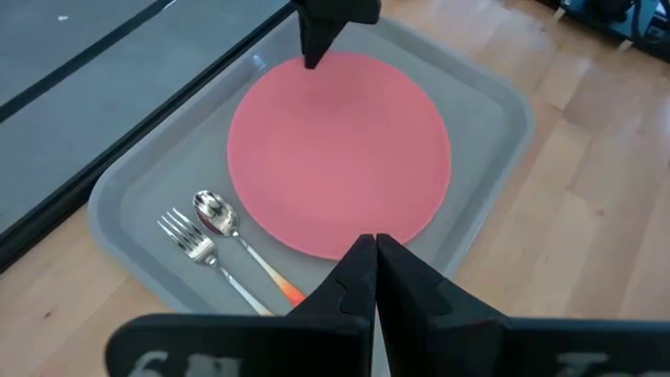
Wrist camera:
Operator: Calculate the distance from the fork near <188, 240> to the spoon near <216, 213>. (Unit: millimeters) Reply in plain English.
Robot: Going straight from the fork near <188, 240> to the spoon near <216, 213> covers 49mm.
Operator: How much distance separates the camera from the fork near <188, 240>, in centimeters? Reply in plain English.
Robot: From the viewpoint of this photo, the fork near <188, 240> is 35.6cm away.
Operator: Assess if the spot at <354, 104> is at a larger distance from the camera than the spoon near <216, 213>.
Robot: Yes
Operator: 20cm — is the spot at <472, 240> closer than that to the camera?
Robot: No
